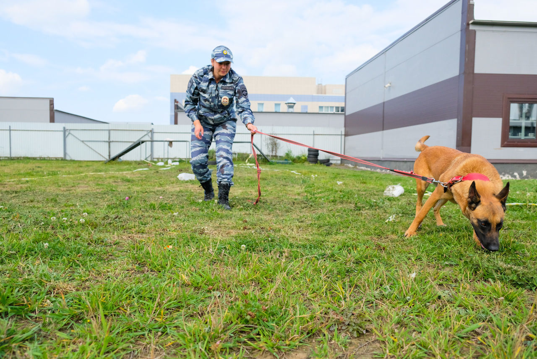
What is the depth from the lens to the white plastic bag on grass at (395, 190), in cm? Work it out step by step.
Edges: (384, 191), (404, 191)
True size across the view ~ 36.3 cm
Size in pixels = 404 - 384 = 20 px
Focal length ~ 330 px
Depth = focal length * true size / size in pixels = 330 * 36.3 / 20 = 598.9 cm
